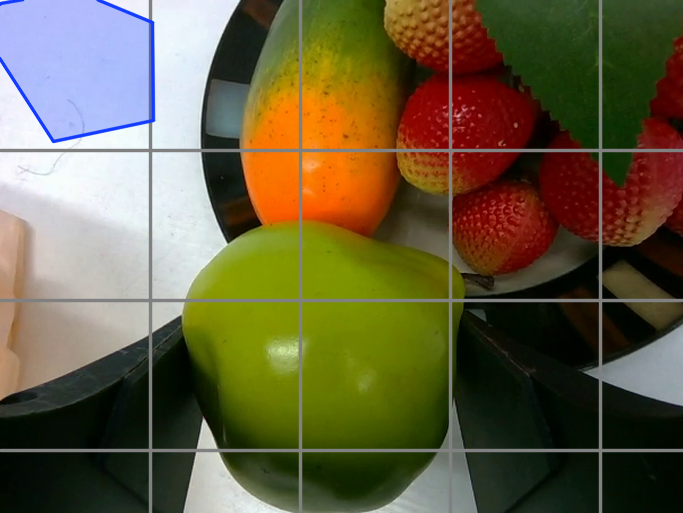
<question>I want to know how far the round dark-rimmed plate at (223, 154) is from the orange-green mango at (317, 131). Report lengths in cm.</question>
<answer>Looks like 6.9 cm.</answer>
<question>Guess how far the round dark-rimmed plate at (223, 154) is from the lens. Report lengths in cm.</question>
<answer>About 18.8 cm from the camera.</answer>
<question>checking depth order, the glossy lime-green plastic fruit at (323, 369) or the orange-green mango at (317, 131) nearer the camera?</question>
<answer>Looks like the glossy lime-green plastic fruit.</answer>
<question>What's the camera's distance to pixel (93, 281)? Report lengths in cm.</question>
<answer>Pixel (93, 281) sits about 22.2 cm away.</answer>
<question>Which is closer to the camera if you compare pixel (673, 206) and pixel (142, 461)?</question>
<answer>Pixel (142, 461) is closer.</answer>
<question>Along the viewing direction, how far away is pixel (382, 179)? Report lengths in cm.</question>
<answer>14.0 cm, roughly.</answer>
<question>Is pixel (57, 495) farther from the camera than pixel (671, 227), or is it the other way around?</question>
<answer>The more distant is pixel (671, 227).</answer>
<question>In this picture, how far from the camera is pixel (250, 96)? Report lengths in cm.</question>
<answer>About 15.6 cm from the camera.</answer>
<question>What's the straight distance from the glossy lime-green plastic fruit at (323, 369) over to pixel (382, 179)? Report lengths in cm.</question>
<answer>roughly 6.9 cm</answer>
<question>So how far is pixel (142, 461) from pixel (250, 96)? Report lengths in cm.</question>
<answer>Looks like 11.9 cm.</answer>
